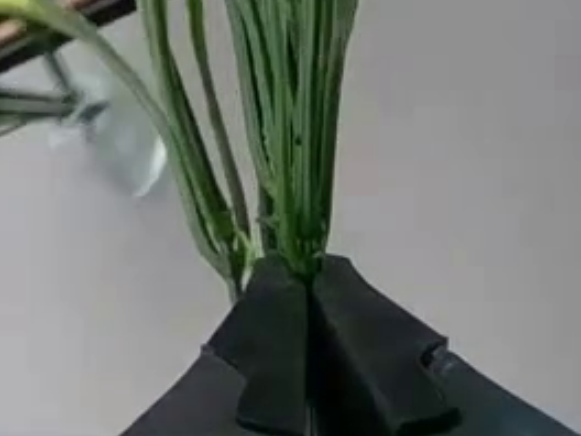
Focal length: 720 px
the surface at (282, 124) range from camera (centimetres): 10
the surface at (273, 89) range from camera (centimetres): 10
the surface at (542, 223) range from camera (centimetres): 36
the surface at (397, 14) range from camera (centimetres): 43
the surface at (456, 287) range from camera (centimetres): 37
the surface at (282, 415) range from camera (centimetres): 6
